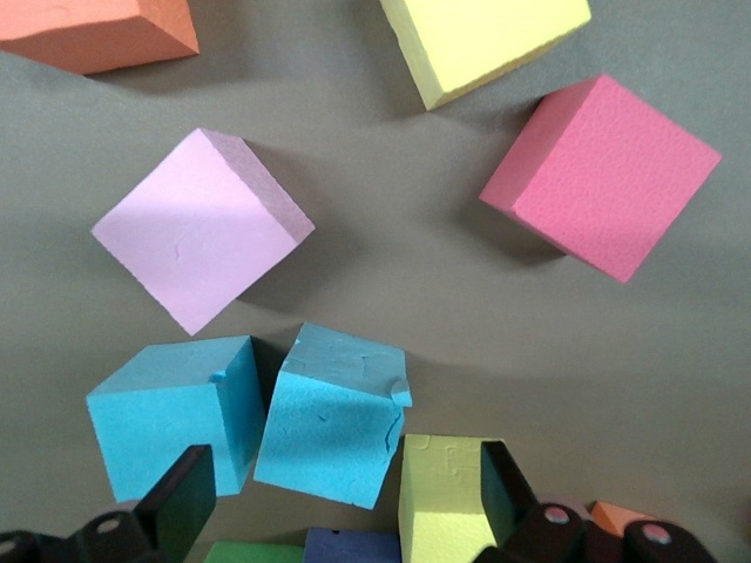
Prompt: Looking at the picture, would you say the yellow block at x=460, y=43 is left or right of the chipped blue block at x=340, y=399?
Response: right

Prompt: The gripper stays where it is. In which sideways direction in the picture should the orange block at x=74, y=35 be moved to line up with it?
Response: right

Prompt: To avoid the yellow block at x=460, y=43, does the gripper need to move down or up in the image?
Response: down

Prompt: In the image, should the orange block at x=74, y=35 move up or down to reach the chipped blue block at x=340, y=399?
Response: down

